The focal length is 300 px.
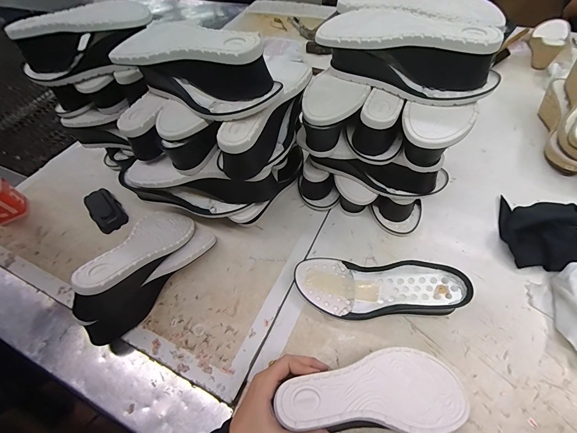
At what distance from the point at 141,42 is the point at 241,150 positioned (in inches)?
9.76

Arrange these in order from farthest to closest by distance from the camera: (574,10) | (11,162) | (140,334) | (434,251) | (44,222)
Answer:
(574,10) → (11,162) → (44,222) → (434,251) → (140,334)

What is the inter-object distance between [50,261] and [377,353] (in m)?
0.56

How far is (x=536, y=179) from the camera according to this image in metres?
0.55

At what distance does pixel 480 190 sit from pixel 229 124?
468 mm

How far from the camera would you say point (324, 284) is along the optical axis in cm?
45.4

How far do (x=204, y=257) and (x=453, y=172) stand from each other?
0.49m

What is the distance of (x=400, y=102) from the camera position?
1.322 feet

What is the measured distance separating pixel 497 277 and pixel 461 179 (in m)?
0.20

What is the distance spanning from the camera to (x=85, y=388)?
1.367ft

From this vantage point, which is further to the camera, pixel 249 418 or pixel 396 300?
pixel 396 300

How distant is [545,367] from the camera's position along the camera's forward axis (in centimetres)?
37.3

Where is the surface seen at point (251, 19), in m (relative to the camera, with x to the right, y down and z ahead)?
(-0.134, -0.717, 1.086)

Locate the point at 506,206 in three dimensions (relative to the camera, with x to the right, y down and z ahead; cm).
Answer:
(37.9, -1.7, 51.9)

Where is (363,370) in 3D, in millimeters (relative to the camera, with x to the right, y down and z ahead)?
(87, 177, 343)

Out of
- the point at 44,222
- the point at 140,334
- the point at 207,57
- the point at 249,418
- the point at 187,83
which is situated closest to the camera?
the point at 249,418

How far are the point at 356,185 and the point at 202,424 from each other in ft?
1.32

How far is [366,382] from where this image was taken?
1.101 ft

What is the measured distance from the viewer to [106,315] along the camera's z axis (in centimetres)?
39.5

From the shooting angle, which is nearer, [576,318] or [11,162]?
[576,318]

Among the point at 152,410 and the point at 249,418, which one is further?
the point at 152,410

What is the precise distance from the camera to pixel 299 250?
0.51m

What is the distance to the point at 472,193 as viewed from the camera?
547 mm
